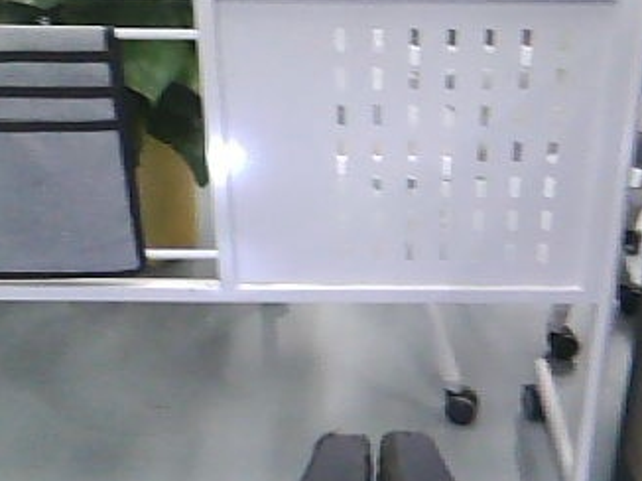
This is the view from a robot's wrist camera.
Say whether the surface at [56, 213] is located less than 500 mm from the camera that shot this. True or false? False
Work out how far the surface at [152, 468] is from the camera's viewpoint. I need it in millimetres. 1499 mm
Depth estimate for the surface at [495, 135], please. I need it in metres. 1.078 m
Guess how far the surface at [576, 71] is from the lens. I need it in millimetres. 1039 mm
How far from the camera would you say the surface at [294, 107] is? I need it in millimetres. 1077 mm
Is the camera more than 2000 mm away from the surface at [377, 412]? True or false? False
